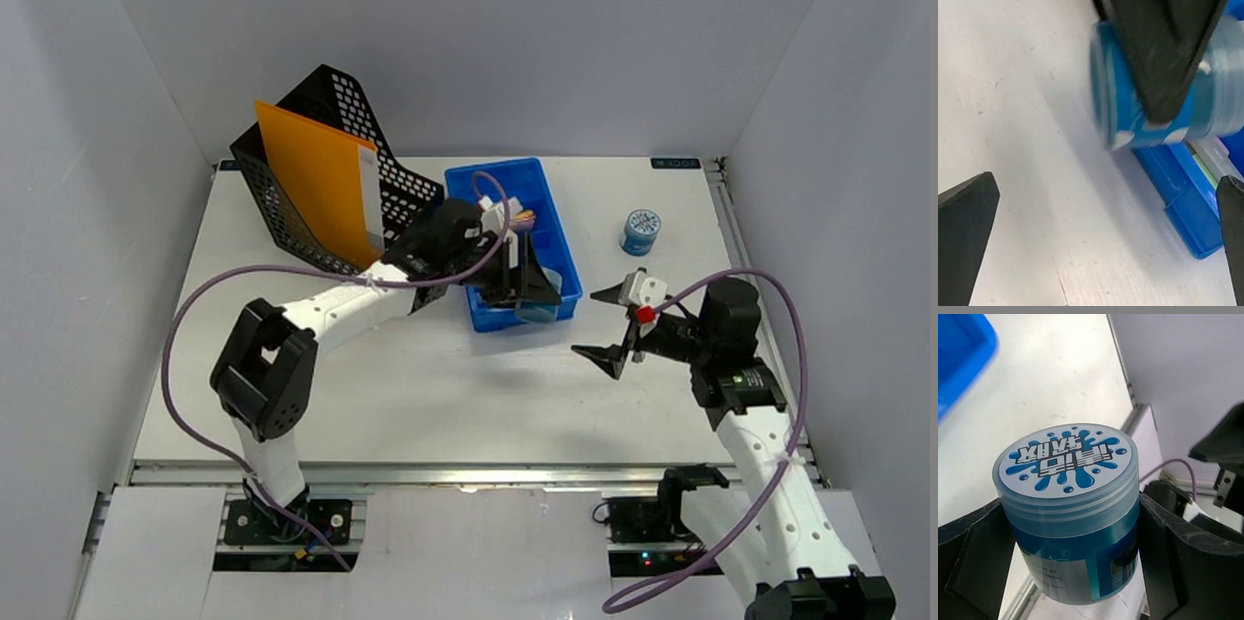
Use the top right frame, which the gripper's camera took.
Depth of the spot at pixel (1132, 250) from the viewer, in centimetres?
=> 35.8 cm
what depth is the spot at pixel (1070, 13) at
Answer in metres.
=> 0.454 m
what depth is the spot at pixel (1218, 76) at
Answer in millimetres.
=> 184 mm
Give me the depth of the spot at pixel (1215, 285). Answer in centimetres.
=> 35.9 cm
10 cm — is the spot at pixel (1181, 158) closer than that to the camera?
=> No
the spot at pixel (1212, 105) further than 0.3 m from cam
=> No
